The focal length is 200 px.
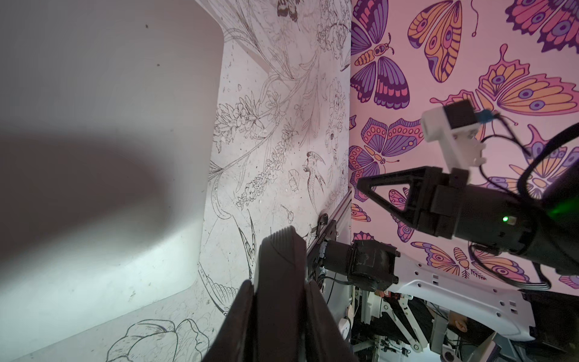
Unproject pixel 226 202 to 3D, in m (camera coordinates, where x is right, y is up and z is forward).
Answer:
(-0.056, -0.024, 0.212)

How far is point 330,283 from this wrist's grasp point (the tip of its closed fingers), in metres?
0.548

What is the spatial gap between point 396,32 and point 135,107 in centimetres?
66.5

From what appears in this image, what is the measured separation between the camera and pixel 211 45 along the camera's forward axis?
178 mm

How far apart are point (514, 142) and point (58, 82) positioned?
774mm

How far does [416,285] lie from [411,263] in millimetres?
37

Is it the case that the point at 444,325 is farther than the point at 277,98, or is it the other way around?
the point at 444,325

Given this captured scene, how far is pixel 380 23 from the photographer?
1.837ft

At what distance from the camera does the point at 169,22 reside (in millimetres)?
146

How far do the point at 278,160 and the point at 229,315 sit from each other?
23.5 cm

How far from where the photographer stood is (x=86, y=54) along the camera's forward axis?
110 mm

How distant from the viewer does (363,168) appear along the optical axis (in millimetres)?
691

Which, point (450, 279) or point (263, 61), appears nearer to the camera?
point (263, 61)

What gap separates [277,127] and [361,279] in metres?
0.336

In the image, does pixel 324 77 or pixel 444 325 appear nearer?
pixel 324 77

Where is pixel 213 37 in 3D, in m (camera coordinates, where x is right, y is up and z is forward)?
(-0.058, 0.116, 0.179)

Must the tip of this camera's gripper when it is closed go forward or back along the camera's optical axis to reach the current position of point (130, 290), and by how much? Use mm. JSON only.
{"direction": "forward", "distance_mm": 45}

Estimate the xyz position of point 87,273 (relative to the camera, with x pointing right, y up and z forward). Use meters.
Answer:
(-0.114, -0.053, 0.120)

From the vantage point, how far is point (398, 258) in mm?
403

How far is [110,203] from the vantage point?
126mm

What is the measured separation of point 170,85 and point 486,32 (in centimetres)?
68.0

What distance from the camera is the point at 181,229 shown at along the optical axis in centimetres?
17.0

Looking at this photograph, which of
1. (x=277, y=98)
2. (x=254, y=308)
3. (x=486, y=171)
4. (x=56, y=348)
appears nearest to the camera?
(x=254, y=308)

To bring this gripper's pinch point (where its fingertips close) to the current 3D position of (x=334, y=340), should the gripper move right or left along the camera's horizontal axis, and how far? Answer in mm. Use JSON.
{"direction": "right", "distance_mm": 17}

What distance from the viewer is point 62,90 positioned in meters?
0.104

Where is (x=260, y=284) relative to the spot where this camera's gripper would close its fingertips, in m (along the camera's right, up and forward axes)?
(-0.009, 0.006, -0.006)

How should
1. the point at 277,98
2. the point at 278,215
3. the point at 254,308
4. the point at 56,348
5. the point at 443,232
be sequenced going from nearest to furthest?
1. the point at 254,308
2. the point at 56,348
3. the point at 443,232
4. the point at 277,98
5. the point at 278,215
